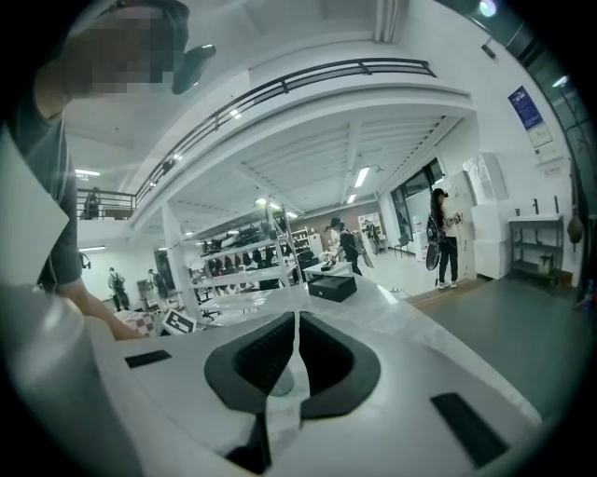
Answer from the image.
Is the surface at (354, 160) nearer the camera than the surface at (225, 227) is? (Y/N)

N

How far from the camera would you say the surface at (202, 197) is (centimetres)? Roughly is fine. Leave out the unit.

308

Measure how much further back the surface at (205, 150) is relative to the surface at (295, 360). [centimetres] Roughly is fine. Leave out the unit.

134

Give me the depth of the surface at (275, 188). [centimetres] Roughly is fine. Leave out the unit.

377

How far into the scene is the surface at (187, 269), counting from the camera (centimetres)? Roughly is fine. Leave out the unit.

232

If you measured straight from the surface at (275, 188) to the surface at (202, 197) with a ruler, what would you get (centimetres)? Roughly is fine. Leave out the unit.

194

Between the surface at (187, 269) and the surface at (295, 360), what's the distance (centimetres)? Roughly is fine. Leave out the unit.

293

